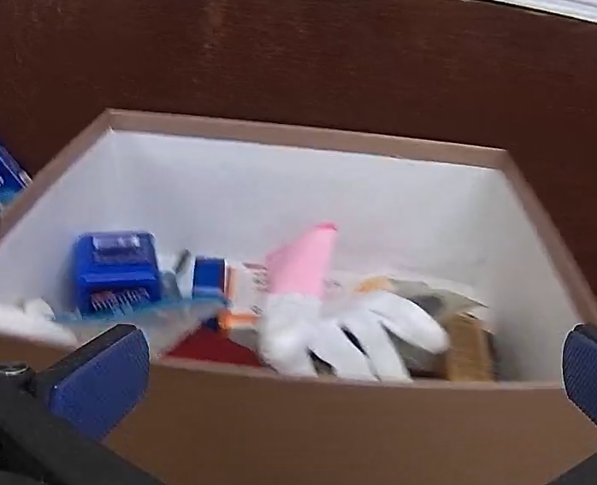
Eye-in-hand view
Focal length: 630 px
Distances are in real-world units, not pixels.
Report the point-to-point distance between the point at (306, 144) and the point at (516, 236).
Just about 16.6 cm.

How far does the point at (440, 227) lie from the point of view of this shot?
49.1 cm, roughly.

Please verify whether the lens is less than 53 cm from the point at (394, 457).
yes

Tell me whether the point at (516, 236) is closer to the camera than the point at (57, 79).
yes

From the point at (588, 108), how far is the point at (57, 79)?
Around 42.2 cm, point to point.

Quick one: depth of the point at (446, 95)?
Somewhere near 46.1 cm.

What's the distance from my viewpoint to the point at (588, 108)?
45.6 cm from the camera.

